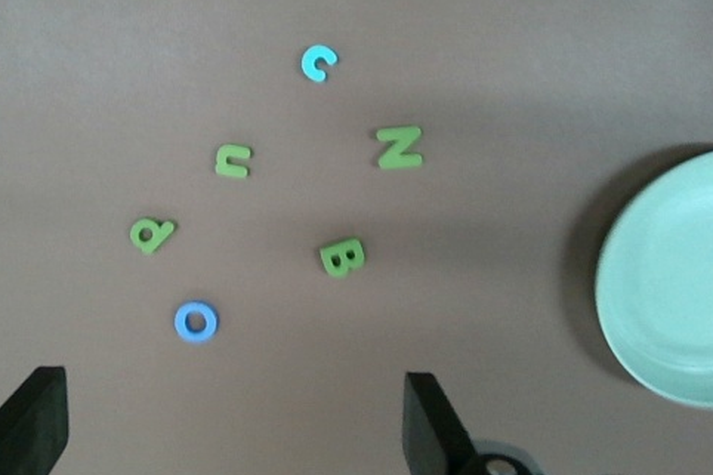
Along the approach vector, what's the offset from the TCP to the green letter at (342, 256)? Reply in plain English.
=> 268 millimeters.
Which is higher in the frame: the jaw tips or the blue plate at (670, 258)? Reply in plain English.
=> The blue plate at (670, 258) is higher in the frame.
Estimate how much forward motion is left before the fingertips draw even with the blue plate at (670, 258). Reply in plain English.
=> 265 millimeters.
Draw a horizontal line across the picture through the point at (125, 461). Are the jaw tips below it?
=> No.
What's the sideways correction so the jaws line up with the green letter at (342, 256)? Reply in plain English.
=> About 63 millimeters right.
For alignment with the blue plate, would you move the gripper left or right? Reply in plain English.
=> That's right.
